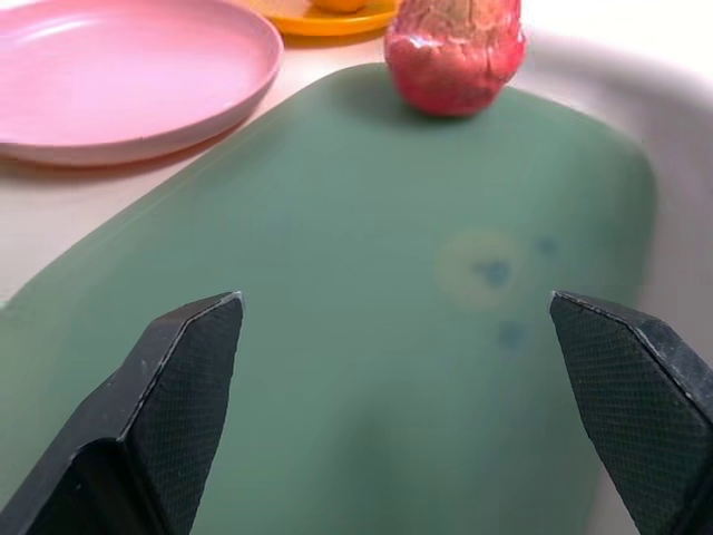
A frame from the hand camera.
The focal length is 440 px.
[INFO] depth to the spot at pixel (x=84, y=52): 292mm.
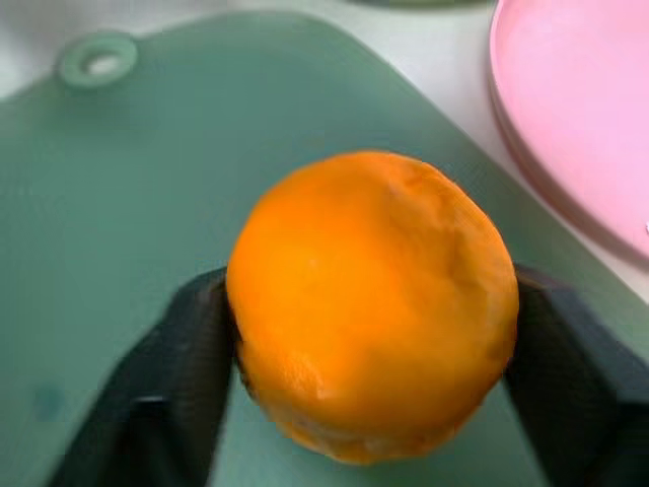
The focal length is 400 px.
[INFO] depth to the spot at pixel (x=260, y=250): 75mm.
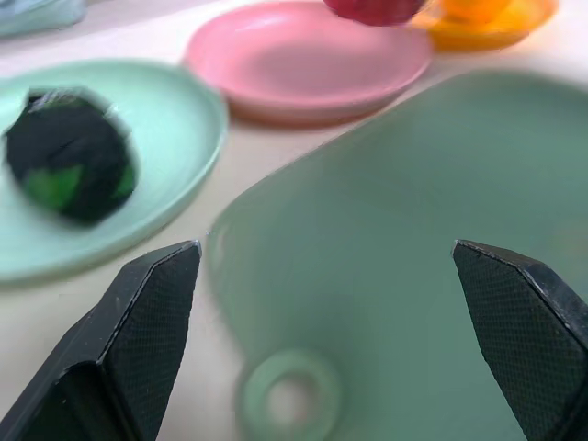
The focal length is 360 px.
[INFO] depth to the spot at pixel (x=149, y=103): 265mm.
